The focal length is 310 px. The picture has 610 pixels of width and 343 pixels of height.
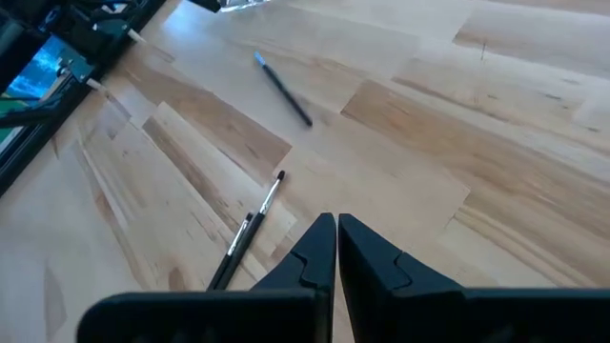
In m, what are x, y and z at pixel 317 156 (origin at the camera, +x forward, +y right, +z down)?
(0.247, 0.006, -0.012)

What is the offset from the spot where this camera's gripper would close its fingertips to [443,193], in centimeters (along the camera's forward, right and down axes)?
(8.1, 7.1, -0.5)

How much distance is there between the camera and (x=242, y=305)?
0.113ft

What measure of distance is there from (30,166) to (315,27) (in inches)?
20.81

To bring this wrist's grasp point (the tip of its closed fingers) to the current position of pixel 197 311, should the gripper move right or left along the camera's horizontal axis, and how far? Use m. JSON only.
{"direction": "left", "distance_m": 0.023}

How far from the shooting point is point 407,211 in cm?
19.6

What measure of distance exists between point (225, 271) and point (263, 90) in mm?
177

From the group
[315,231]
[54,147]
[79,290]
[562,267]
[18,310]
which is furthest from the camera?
[54,147]

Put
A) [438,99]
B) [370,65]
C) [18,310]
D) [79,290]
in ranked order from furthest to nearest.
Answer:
[18,310] → [79,290] → [370,65] → [438,99]

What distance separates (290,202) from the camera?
24.2 cm

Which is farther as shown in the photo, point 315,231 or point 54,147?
point 54,147

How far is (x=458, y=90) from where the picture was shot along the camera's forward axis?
21.4 cm

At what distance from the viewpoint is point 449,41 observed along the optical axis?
0.769ft

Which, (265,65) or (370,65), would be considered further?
(265,65)

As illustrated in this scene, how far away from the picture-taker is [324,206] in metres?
0.23

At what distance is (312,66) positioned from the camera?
29.6cm

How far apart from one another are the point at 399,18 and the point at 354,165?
0.14 m

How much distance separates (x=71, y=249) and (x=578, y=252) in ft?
1.50

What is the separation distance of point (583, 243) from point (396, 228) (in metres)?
0.09

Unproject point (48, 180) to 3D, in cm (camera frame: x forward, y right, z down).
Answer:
(46.0, -39.4, 1.3)

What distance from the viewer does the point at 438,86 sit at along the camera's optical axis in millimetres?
223

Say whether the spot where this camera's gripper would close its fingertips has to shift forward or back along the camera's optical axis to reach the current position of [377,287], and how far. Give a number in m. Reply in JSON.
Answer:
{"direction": "back", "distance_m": 0.044}

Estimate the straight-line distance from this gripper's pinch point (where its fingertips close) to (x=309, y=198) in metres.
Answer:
0.13

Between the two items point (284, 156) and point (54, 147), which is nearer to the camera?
point (284, 156)

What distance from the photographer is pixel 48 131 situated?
51.2cm

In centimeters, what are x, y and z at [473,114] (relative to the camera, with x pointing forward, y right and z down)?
(20.2, 10.6, -3.8)

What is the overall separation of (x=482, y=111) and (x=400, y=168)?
6.3 cm
